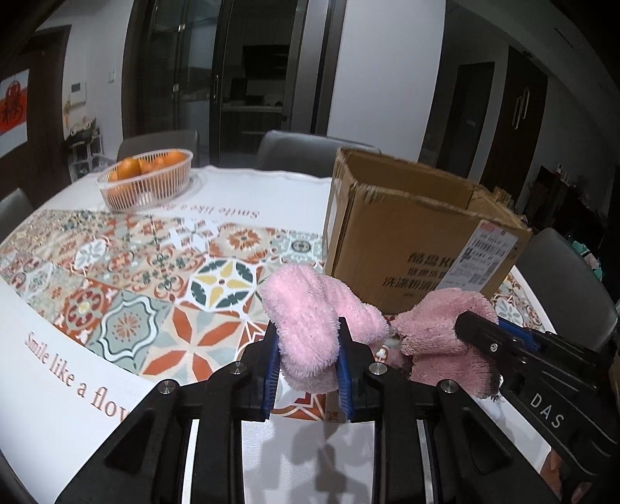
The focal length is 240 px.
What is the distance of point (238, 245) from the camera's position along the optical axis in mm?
346

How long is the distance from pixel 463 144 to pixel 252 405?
3.35 meters

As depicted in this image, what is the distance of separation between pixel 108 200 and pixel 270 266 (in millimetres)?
408

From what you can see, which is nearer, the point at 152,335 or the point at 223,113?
the point at 152,335

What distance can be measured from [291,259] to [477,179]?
8.657ft

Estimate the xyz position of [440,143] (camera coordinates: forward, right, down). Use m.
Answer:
(2.779, 1.957, -1.769)

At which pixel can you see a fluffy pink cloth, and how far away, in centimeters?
(310, 321), 10.1 centimeters

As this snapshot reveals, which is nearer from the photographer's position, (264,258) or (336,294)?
(336,294)

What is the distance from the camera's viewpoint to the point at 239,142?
9.884 feet

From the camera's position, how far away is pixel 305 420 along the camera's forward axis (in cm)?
17.0

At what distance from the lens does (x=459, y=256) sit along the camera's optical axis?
207 mm

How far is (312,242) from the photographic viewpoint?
374 mm

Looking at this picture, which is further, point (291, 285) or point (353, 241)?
point (353, 241)

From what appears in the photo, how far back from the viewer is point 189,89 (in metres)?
1.16

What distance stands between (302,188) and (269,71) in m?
3.40

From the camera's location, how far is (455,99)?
2.25 m

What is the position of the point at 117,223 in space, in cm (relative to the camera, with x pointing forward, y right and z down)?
(36.4, -38.3, -8.2)

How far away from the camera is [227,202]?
1.495ft
